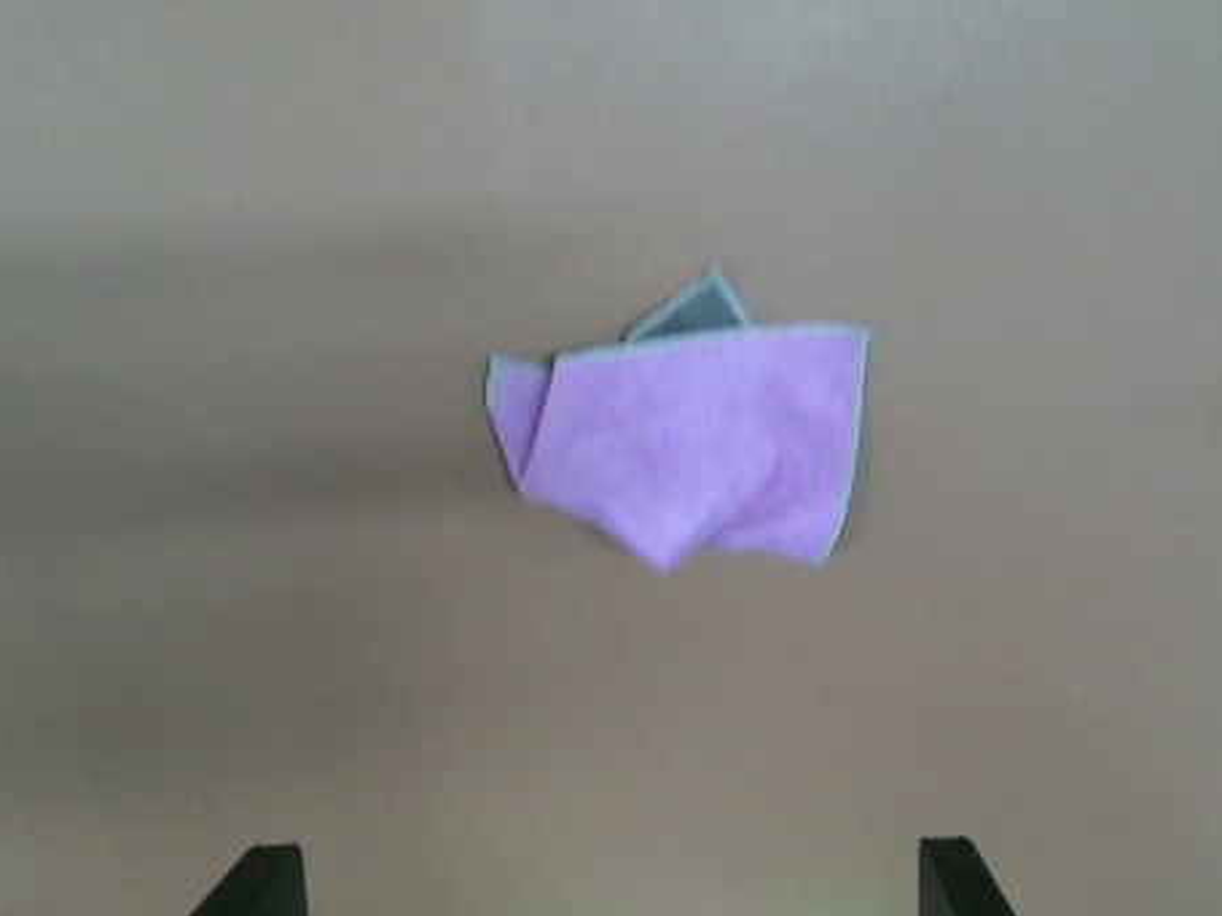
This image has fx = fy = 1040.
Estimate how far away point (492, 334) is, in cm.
54.3
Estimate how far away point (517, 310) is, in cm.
53.9
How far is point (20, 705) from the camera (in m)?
0.596
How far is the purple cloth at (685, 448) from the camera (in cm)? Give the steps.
Physical size ≈ 18.9 cm
Edge pixels: (506, 458), (855, 440)
Apparent size = √((855 - 506)² + (458 - 440)²) = 349 px
Distance = focal length × physical size / apparent size = 1040 × 18.9 / 349 = 56.3 cm
